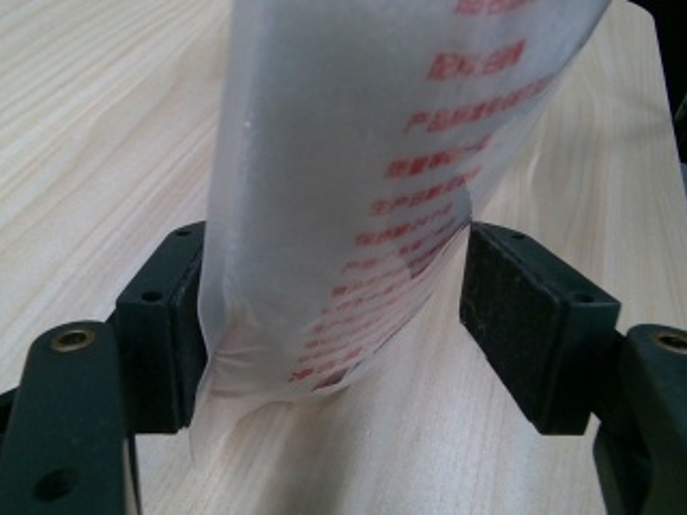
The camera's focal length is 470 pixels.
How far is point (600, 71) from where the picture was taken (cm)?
31.6 cm.
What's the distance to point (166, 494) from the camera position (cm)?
11.7 cm.
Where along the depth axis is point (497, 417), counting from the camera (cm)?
14.8 cm.
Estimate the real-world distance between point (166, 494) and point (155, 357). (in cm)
6.6 cm.
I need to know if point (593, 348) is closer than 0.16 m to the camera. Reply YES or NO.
YES.
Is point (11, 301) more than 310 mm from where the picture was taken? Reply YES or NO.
NO.
